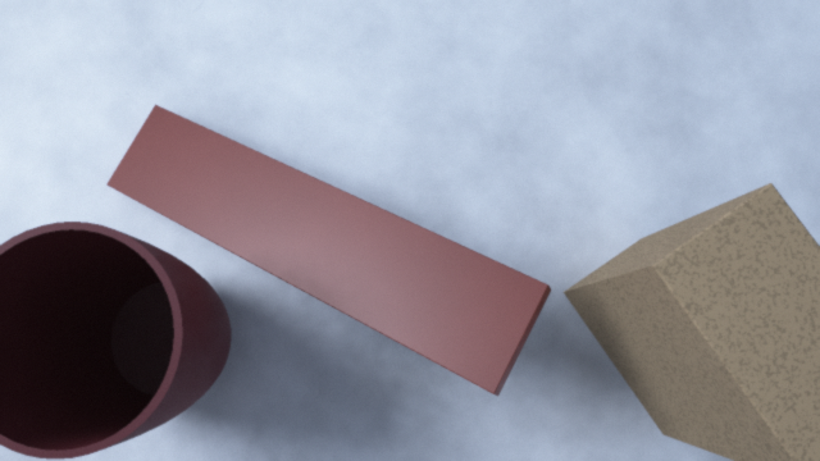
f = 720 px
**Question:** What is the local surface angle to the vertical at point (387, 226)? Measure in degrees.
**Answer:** 71

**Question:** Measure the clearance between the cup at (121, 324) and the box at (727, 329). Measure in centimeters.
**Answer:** 18.4

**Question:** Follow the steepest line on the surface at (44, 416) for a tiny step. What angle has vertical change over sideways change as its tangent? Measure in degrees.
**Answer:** 88

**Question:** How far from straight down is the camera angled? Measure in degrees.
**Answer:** 9

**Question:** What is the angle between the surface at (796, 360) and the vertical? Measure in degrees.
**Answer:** 90

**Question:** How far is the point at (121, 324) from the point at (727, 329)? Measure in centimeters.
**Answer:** 32.0

